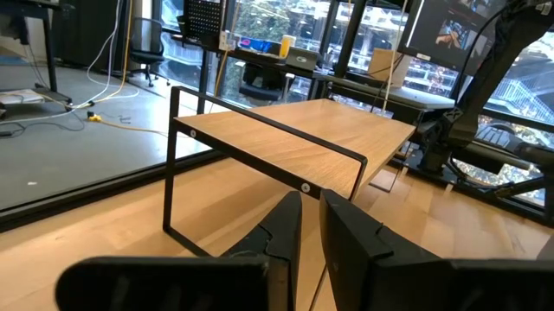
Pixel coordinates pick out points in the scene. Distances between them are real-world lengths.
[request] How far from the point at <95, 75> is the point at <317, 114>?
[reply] The point at <317, 114> and the point at <95, 75> are 4.35 m apart.
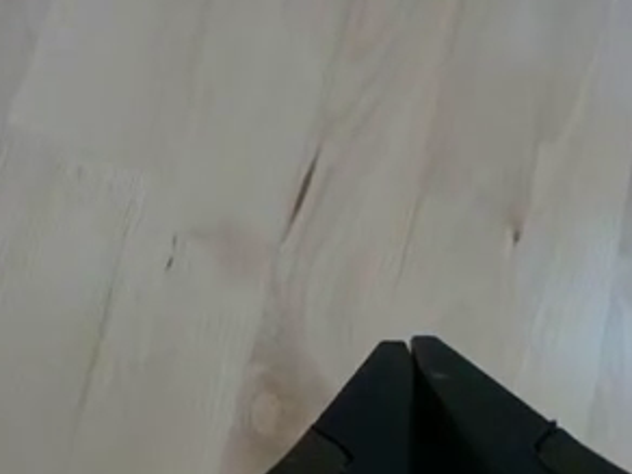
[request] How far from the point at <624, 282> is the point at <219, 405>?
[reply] The point at <219, 405> and the point at <624, 282> are 0.18 m apart.
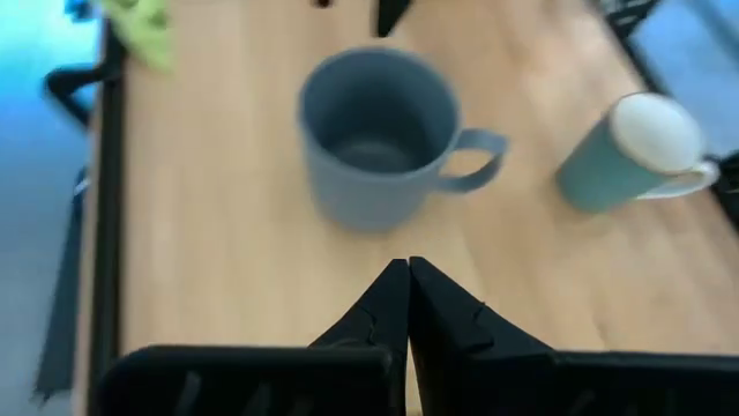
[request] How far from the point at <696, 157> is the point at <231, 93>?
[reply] The point at <231, 93> and the point at <696, 157> are 0.52 m apart.
